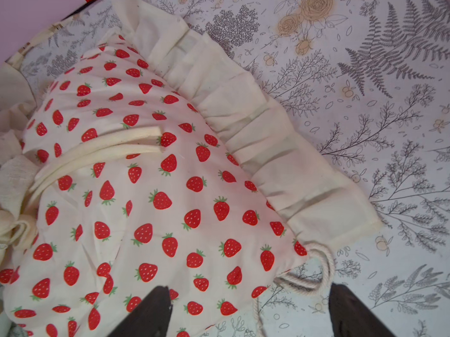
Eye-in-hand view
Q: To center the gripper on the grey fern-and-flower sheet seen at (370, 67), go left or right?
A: right
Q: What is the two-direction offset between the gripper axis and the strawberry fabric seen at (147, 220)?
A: left: 9.7 cm, then down: 3.4 cm
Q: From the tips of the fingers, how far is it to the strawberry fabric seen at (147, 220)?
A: approx. 14.4 cm
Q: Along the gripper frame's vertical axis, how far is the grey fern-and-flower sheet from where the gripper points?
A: up: 8.6 cm
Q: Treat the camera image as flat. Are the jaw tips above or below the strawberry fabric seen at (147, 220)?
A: below
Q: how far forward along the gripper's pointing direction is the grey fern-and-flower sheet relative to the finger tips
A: approx. 21.9 cm
